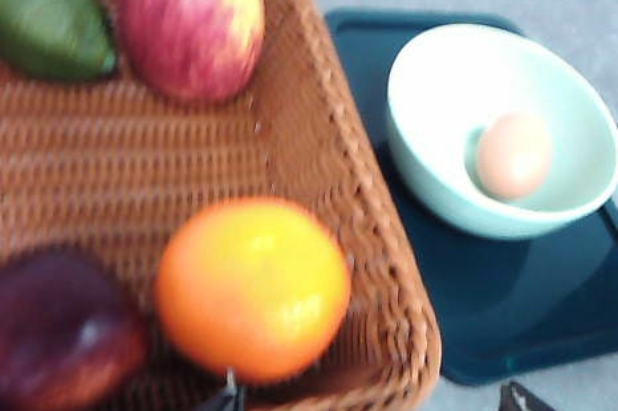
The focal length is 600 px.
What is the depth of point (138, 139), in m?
0.31
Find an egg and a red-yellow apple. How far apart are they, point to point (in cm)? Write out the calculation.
Egg: pixel (516, 154), depth ≈ 35.1 cm
Red-yellow apple: pixel (191, 19), depth ≈ 27.8 cm
Gap across the image ≈ 17.3 cm
Depth gap = 35.1 - 27.8 = 7.3 cm
Straight-line distance = sqrt(gap across the image^2 + depth gap^2) = sqrt(17.3^2 + 7.3^2) = 18.8 cm
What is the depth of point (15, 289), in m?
0.20
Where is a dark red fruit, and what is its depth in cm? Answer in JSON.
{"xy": [41, 336], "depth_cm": 19.3}
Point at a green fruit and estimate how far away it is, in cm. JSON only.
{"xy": [28, 9], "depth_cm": 27.2}
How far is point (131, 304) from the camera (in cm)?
21.5
